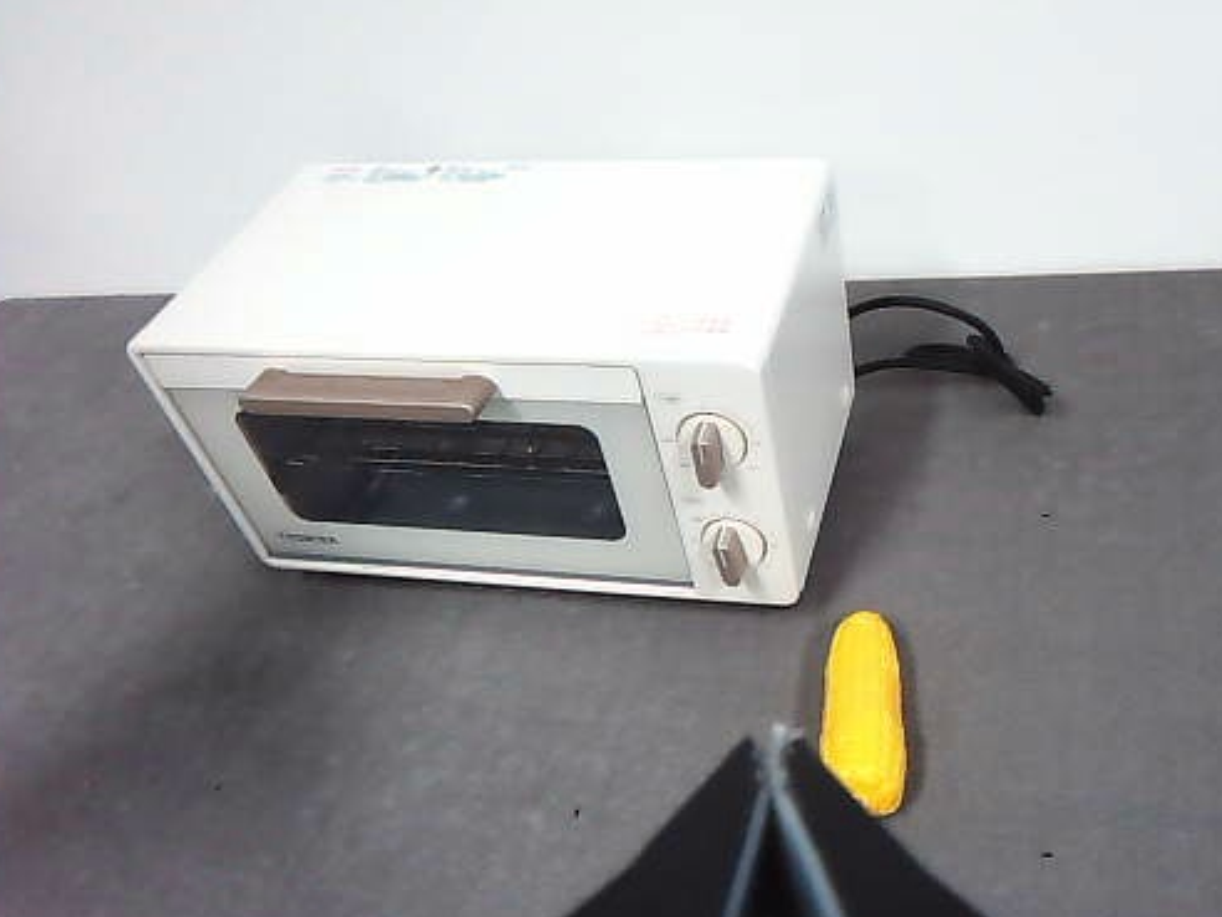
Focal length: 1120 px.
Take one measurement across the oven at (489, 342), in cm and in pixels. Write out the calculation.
Physical size ≈ 26.1 cm
Opposite edges: (489, 165), (489, 582)
Apparent size = 582 - 165 = 417 px
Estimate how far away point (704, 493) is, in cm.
60.2
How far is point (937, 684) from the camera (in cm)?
64.0
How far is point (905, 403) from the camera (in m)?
0.822
